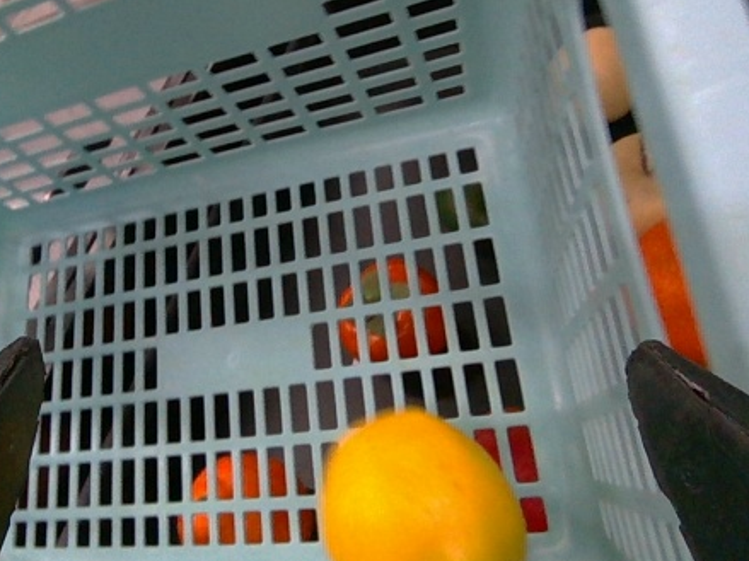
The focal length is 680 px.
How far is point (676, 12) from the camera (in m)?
0.13
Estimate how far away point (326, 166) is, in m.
0.37
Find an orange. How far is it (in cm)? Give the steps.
Position in the image: (420, 512)
Edge pixels: (321, 511), (521, 511)
Span in the image = 521 - 321 = 200 px
Physical span ~ 7.2 cm
Distance = focal length * physical span / span in the image = 680 * 7.2 / 200 = 24.5 cm
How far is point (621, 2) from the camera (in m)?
0.14
